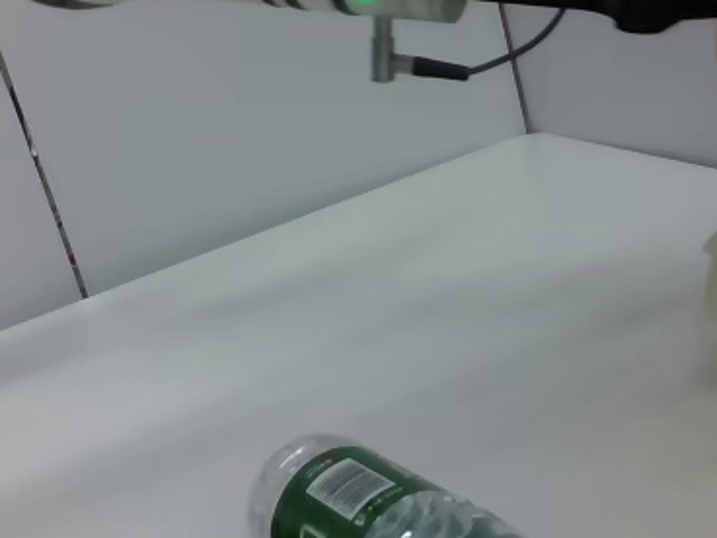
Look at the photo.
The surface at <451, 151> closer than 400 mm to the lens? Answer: No
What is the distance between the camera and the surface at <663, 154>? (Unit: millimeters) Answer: 878 mm
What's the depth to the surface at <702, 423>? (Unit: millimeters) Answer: 518 mm
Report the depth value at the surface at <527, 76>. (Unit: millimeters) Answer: 1011 mm
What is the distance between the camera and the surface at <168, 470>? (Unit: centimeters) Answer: 61.0 cm
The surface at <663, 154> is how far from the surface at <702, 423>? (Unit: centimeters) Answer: 39.8 cm
